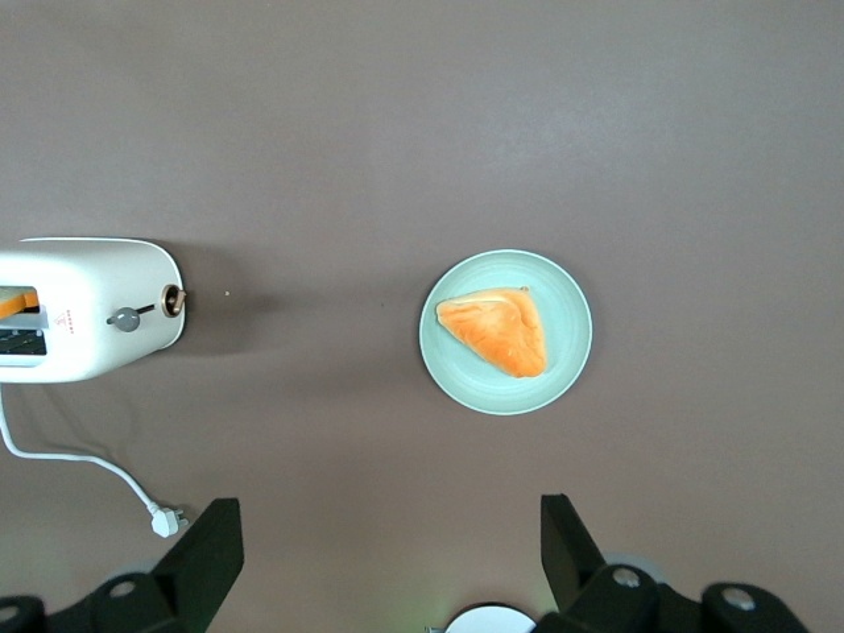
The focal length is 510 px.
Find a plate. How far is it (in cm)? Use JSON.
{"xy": [479, 385], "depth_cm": 62.0}
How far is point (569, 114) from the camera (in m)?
0.555
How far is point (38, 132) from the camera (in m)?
0.599
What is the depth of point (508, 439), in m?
0.644
